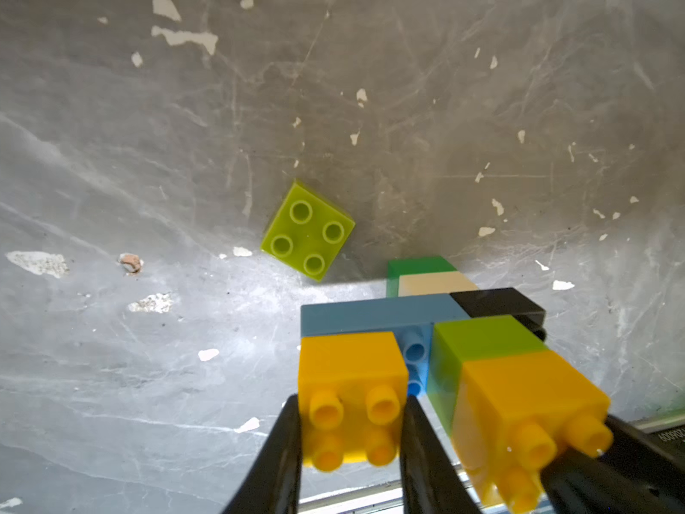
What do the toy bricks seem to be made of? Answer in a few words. Hard, shiny plastic
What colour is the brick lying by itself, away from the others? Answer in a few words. Lime green
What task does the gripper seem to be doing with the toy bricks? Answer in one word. Stacking
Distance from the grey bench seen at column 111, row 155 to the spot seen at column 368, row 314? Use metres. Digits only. 0.124
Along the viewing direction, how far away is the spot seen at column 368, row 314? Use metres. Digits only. 0.108
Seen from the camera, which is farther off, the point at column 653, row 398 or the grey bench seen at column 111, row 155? point at column 653, row 398
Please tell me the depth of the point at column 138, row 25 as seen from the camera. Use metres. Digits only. 0.109
